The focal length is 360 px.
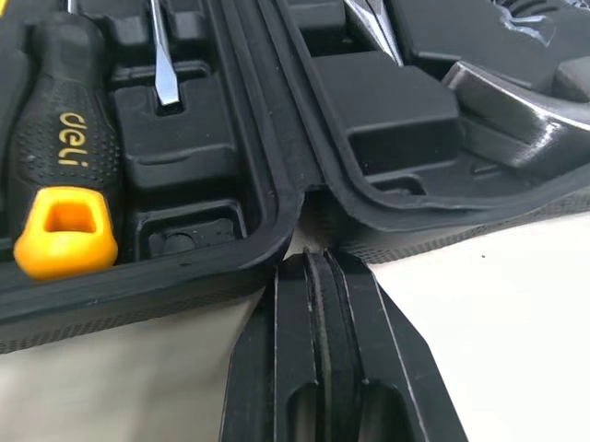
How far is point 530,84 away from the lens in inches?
4.64

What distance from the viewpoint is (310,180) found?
0.268 feet

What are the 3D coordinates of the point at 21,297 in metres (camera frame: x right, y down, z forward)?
(-0.049, 0.014, 0.065)

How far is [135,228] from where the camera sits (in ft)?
0.322

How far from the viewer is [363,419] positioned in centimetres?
5.9

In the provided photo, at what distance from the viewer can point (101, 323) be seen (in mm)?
86

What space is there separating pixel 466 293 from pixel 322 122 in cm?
6.5

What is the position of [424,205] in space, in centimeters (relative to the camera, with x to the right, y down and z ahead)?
(2.9, -0.3, 8.3)

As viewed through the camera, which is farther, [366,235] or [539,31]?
[539,31]

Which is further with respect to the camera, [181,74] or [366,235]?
[181,74]

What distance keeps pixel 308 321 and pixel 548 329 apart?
0.082 metres

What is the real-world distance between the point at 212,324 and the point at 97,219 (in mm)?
39

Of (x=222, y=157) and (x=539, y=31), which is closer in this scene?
(x=222, y=157)

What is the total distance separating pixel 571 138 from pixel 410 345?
0.089 meters

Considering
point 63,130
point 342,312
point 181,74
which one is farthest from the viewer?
point 181,74

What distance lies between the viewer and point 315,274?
7.5cm

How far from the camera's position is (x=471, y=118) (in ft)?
0.394

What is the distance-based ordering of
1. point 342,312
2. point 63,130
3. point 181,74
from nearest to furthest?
point 342,312, point 63,130, point 181,74

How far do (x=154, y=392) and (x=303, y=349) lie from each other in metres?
0.051

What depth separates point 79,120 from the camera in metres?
0.095

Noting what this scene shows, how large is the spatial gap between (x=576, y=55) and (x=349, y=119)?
3.63 inches

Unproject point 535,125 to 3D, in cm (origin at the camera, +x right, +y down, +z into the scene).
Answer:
(7.3, -2.9, 11.0)

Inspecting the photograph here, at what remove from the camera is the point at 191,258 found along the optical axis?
0.234 ft
